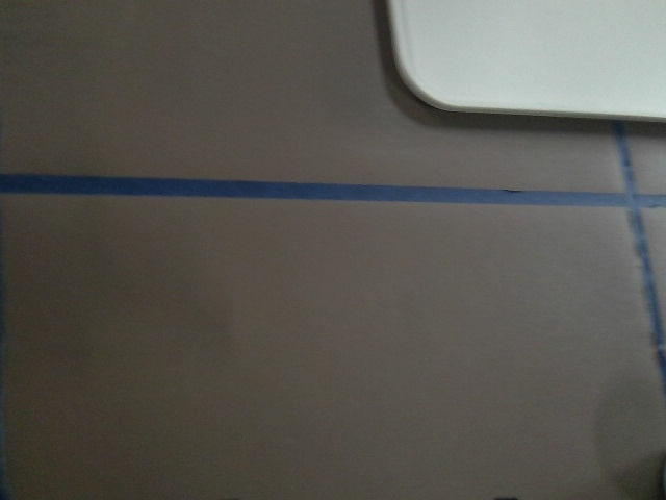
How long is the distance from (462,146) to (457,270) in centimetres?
8.2

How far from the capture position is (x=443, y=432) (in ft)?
0.93

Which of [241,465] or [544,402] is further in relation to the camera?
[544,402]

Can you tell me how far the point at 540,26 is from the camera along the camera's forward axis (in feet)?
1.14

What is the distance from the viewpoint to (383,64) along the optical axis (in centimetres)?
31.1

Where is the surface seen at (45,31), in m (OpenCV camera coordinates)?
(-0.156, -0.119, 0.260)

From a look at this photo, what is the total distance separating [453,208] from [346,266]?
8.1 centimetres

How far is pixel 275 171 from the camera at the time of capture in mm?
282

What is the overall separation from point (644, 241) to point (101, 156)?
359 mm

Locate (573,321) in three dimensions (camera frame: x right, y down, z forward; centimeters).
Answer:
(15.8, 4.5, 31.9)

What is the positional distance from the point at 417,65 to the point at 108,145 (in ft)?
0.64

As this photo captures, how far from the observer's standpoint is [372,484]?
0.883ft

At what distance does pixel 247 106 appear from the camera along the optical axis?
284mm

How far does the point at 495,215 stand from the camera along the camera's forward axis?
316mm

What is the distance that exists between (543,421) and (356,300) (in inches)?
5.60

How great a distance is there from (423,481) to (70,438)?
0.619 ft

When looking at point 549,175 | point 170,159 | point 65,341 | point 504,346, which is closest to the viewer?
point 65,341

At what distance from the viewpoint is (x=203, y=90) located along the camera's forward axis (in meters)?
0.28

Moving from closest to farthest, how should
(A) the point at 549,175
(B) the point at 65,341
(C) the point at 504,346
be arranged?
1. (B) the point at 65,341
2. (C) the point at 504,346
3. (A) the point at 549,175

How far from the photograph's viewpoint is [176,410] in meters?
0.25

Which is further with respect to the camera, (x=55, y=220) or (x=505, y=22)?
(x=505, y=22)

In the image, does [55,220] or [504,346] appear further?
[504,346]

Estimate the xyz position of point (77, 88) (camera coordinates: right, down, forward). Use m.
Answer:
(-0.138, -0.089, 0.260)
